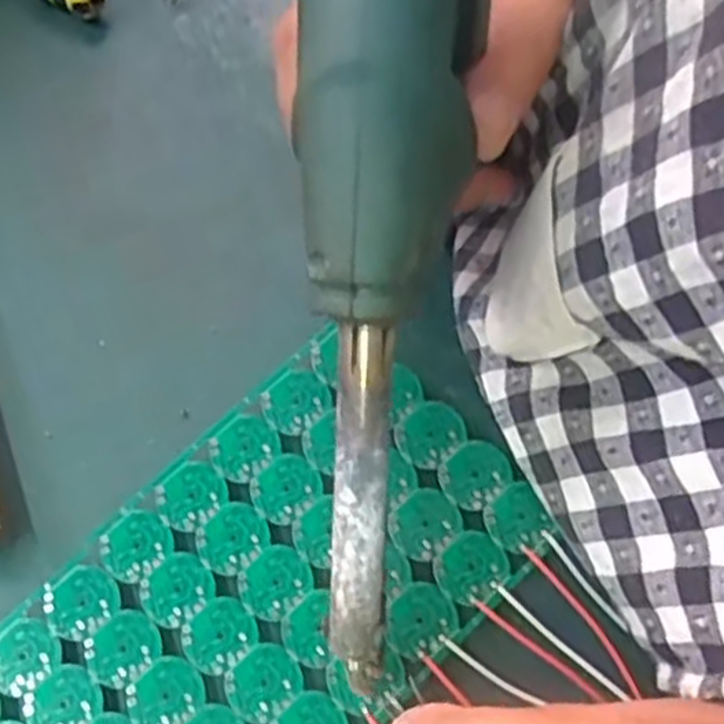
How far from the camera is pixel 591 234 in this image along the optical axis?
0.722ft

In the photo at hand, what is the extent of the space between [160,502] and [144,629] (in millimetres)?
39

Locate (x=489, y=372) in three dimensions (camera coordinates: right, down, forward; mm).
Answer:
(38, 5, 271)

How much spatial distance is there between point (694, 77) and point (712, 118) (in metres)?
0.010

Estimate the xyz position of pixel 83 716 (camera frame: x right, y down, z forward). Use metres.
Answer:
(-0.078, 0.100, 0.233)

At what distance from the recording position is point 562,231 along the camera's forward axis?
22.9 cm

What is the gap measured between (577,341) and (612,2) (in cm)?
8.2

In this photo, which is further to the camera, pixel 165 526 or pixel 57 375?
pixel 57 375

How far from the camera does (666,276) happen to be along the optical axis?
20.3 cm

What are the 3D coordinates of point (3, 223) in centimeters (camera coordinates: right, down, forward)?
(-12.8, -4.8, 31.1)

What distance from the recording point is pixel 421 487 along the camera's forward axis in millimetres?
268

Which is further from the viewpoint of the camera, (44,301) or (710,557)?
(44,301)

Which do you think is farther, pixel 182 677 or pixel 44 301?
pixel 44 301

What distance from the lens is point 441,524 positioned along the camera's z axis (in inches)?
10.32

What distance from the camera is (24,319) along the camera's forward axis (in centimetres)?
29.8

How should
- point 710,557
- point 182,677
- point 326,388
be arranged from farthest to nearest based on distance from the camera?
1. point 326,388
2. point 182,677
3. point 710,557

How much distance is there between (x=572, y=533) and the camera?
0.244m

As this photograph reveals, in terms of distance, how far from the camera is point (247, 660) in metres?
0.243

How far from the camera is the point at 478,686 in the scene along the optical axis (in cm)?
24.2

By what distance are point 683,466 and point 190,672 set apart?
14.3cm

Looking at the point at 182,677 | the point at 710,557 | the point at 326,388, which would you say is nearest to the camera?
the point at 710,557

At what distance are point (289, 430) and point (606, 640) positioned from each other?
0.364ft
